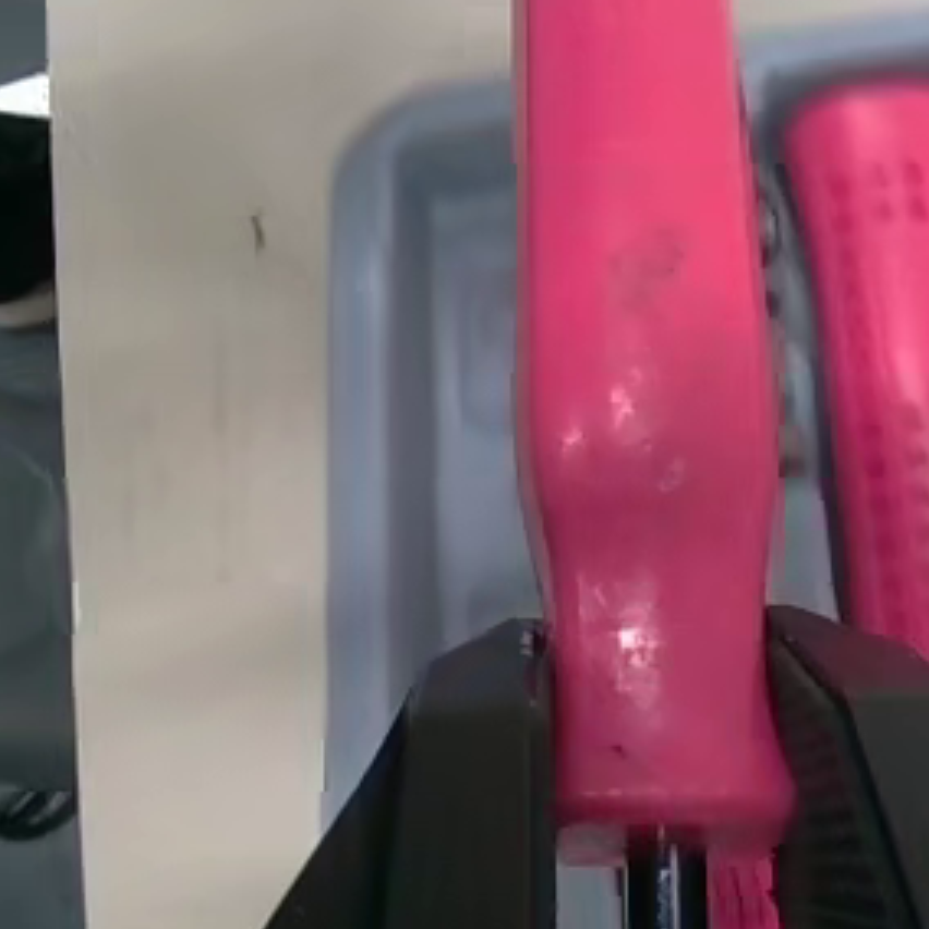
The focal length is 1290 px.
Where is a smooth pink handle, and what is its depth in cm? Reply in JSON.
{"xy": [642, 348], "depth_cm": 9.7}
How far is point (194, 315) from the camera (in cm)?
20.9
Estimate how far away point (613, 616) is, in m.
0.092
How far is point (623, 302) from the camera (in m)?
0.098
